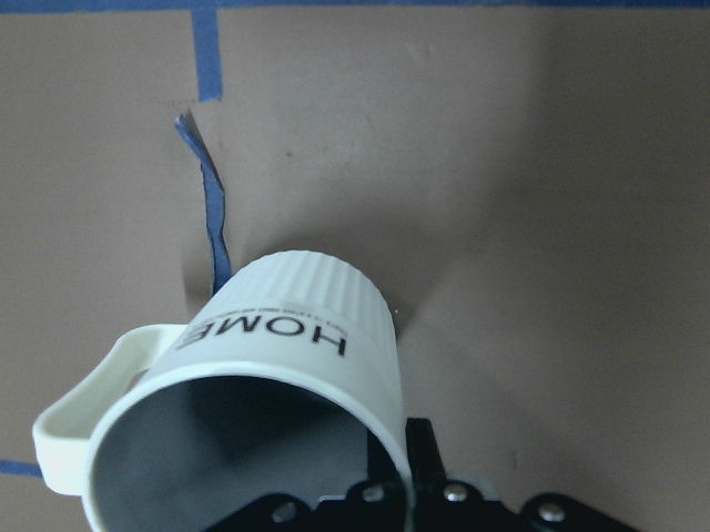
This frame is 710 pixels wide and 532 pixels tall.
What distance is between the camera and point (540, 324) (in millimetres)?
221

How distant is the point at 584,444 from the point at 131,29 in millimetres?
265

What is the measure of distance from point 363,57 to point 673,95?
0.113 metres

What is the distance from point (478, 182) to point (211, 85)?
0.113 meters

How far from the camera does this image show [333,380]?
0.119m

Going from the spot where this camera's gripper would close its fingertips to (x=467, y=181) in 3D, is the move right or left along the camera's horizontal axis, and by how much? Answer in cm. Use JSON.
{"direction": "right", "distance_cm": 3.1}

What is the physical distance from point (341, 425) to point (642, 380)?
0.435ft

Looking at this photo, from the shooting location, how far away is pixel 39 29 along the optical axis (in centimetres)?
20.6

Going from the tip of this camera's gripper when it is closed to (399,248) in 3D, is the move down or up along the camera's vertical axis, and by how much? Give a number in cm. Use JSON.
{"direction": "up", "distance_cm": 6.6}

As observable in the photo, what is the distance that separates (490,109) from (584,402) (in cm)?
13.7

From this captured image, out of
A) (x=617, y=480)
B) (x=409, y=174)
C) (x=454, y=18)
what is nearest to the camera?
(x=454, y=18)

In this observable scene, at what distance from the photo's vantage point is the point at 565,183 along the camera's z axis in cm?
20.0

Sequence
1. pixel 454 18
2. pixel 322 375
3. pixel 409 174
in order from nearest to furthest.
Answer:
pixel 322 375 → pixel 454 18 → pixel 409 174

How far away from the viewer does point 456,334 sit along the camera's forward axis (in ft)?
0.750

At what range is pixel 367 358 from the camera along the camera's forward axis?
0.142 m

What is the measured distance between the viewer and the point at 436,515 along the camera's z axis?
0.348 feet

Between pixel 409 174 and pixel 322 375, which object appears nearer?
pixel 322 375

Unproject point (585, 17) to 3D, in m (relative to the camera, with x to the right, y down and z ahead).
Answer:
(0.079, -0.088, 0.179)

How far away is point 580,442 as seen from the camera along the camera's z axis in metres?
0.239

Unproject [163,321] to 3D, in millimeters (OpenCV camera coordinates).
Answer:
(-93, 26, 247)

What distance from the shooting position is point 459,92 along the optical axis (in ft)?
0.635

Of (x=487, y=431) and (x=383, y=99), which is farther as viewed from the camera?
(x=487, y=431)

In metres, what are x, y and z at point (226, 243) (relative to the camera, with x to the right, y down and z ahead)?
(-0.058, -0.011, 0.228)

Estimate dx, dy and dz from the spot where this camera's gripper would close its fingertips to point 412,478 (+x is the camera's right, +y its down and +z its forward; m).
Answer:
(0.001, -0.006, -0.034)

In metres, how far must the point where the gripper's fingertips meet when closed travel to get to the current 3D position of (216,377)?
0.076

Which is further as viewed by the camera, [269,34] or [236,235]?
[236,235]

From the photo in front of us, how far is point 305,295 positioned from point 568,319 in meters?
0.123
